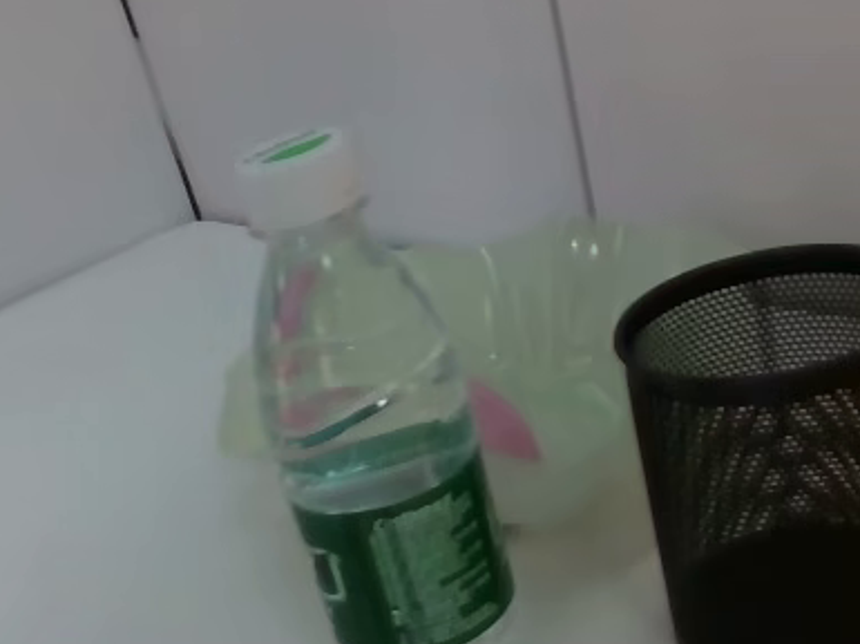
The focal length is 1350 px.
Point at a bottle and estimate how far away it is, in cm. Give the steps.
Position in the image: (365, 403)
Edges: (278, 457), (466, 397)
Apparent span = √((466 - 278)² + (457 - 397)²) = 197 px
Real span ≈ 5.5 cm
Depth = focal length × real span / apparent span = 1350 × 5.5 / 197 = 37.7 cm
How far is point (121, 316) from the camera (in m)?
0.848
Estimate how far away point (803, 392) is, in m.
0.332
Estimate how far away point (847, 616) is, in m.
0.367
